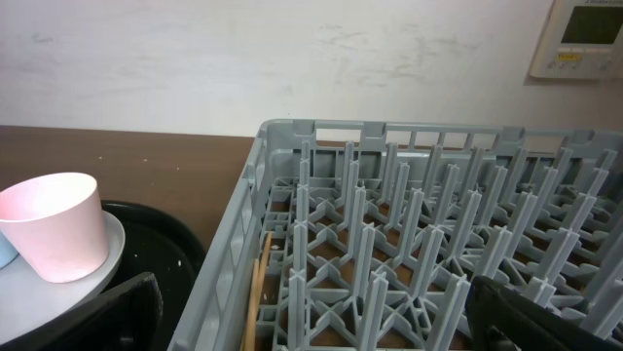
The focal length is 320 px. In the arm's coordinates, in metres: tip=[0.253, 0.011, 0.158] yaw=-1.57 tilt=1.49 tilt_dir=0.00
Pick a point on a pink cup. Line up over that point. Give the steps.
Pink cup: at (53, 228)
Where the gripper would land: below the picture
Gap right in the picture ≈ -0.208 m
Gap up in the picture ≈ 0.133 m
Picture right, in the arm's axes = (cos(yaw), sin(yaw)) = (cos(-1.57), sin(-1.57)) = (0.001, -1.000)
Picture up, in the arm's axes = (-sin(yaw), cos(yaw)) = (1.000, 0.001)
Move = gap right * picture right + gap up * picture up = -0.208 * (0.001, -1.000) + 0.133 * (1.000, 0.001) = (0.133, 0.208) m
New position = tip + move = (0.253, 0.011) + (0.133, 0.208) = (0.386, 0.219) m
Distance to move = sqrt(0.133^2 + 0.208^2) = 0.247 m
Already lined up (within 0.02 m)? 0.247 >= 0.02, so no
